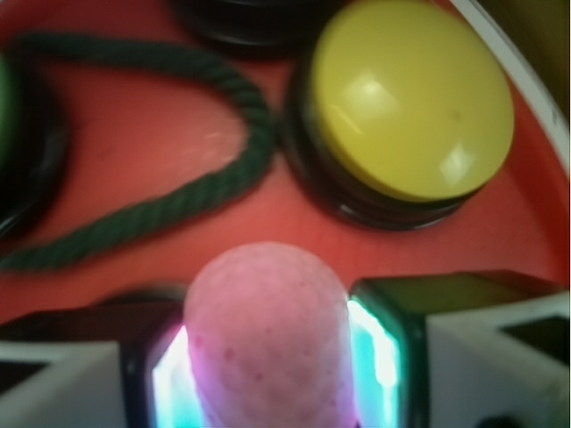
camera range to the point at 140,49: 131 mm
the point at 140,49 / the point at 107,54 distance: 16 mm
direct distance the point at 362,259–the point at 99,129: 133 mm
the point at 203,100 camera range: 135 mm
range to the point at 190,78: 135 mm
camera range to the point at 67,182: 126 mm
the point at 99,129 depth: 130 mm
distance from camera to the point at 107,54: 132 mm
